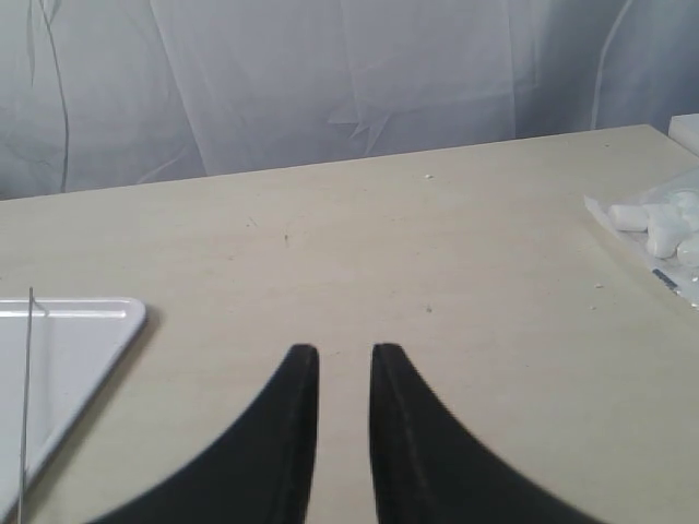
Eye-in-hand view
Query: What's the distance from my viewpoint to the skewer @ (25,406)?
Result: approx. 38.0cm
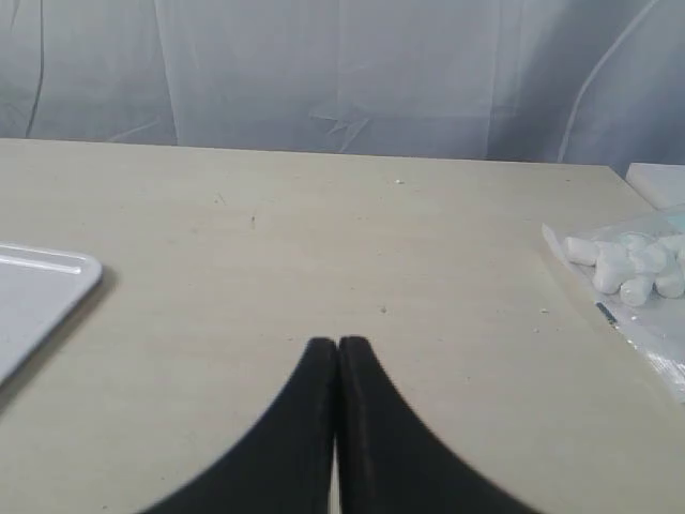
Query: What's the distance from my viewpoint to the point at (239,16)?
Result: approx. 70.7cm
